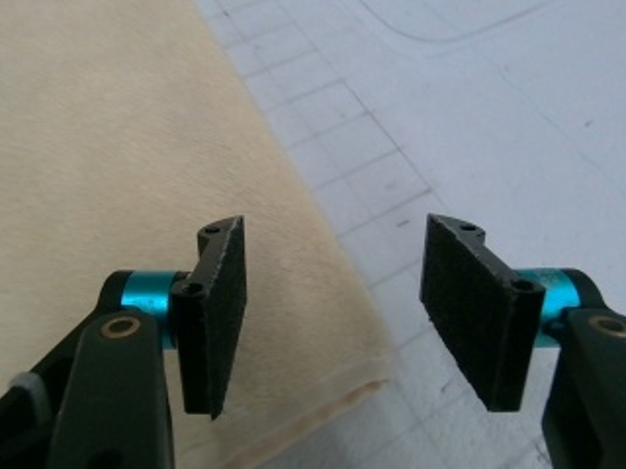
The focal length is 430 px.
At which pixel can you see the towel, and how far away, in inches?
(55, 147), 6 inches
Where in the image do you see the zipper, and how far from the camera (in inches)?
I'd need a view that shows the zipper, and this one doesn't.
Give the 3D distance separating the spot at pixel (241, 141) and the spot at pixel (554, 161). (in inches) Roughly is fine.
~4 inches
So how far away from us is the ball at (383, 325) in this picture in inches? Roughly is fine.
I don't see any ball in this image.
